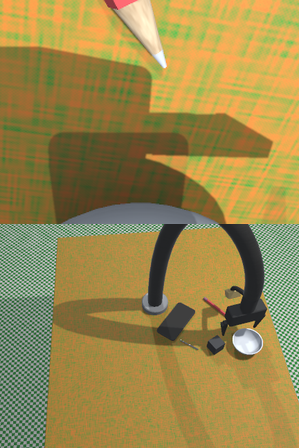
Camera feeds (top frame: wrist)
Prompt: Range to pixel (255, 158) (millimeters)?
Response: 129

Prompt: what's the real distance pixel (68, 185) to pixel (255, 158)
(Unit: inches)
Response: 2.4

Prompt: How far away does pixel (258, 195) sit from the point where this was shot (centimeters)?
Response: 13.9

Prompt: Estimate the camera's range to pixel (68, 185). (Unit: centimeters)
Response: 13.0

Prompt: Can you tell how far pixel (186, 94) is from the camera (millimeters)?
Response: 112

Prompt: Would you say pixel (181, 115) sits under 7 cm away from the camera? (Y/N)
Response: N

